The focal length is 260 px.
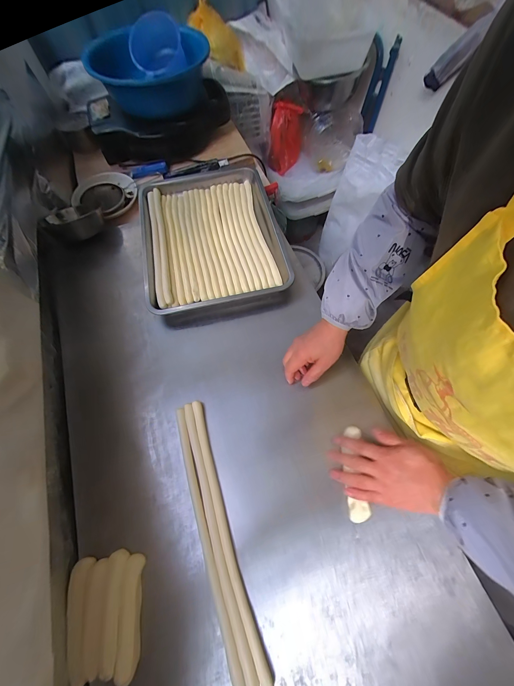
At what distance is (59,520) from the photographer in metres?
0.443

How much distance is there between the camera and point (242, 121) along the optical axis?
115.8 cm

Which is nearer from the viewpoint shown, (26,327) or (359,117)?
(26,327)

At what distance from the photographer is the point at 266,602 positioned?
1.328 ft

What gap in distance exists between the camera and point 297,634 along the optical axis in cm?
39.3

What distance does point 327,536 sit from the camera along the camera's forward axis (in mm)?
433

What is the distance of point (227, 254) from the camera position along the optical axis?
666 mm

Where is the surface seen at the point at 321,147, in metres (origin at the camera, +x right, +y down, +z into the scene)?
(0.293, -0.883, 1.165)

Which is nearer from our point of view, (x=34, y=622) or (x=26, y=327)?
(x=34, y=622)

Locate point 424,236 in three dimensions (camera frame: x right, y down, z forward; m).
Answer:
(0.254, -0.161, 0.391)

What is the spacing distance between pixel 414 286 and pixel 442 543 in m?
0.425

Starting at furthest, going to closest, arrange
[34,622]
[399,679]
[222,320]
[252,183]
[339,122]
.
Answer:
[339,122] > [252,183] > [222,320] > [399,679] > [34,622]

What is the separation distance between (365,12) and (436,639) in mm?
1798

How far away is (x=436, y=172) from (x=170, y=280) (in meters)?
0.549

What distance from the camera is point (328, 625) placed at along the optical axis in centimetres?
39.7

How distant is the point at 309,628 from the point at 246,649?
9.8cm

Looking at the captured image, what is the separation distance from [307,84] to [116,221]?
963 mm

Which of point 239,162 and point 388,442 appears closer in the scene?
point 388,442

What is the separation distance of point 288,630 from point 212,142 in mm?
1285

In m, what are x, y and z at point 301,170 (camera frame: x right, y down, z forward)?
(0.218, -0.850, 1.269)

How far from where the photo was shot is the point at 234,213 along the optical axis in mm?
731

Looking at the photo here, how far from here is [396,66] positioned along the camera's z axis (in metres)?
0.962

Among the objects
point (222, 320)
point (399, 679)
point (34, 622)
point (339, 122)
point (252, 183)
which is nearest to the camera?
point (34, 622)
